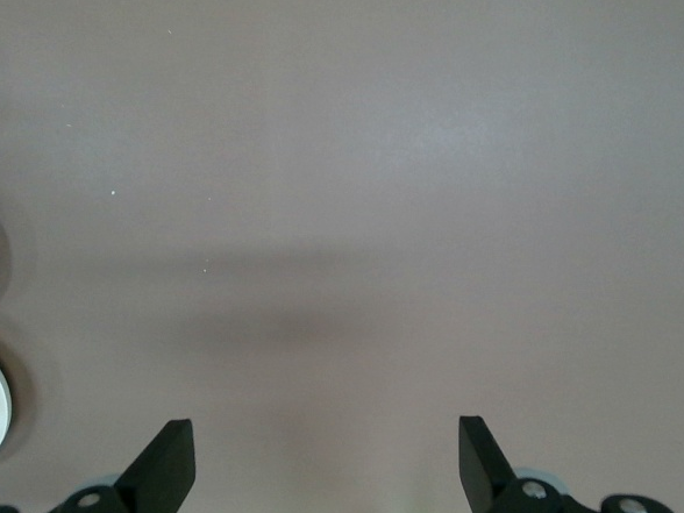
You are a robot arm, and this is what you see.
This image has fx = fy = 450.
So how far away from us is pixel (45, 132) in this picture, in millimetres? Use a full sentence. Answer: Pixel (45, 132) appears at a camera distance of 603 mm.
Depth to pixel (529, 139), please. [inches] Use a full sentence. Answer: The range from the camera to pixel (529, 139) is 22.3 in.
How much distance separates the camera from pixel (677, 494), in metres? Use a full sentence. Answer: Pixel (677, 494) sits 0.637 m from the camera.
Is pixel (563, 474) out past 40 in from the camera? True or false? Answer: false
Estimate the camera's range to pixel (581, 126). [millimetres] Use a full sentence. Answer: In this image, the depth of pixel (581, 126) is roughly 560 mm.
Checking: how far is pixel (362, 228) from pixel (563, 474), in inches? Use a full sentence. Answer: The distance separating pixel (362, 228) and pixel (563, 474) is roughly 18.4 in.
